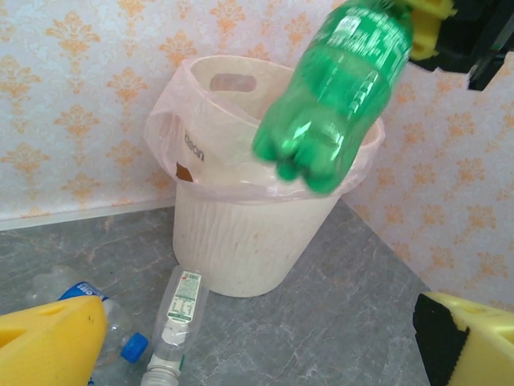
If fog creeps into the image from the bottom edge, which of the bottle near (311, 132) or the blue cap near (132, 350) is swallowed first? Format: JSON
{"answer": "the blue cap"}
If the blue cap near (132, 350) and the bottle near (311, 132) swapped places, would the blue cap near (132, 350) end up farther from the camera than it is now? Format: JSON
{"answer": "no"}
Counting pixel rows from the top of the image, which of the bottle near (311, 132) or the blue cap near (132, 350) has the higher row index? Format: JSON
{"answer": "the blue cap"}
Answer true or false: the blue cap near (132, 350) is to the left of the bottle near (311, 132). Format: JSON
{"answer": "true"}
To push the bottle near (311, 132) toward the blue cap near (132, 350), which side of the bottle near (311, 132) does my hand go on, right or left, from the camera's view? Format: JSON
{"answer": "right"}
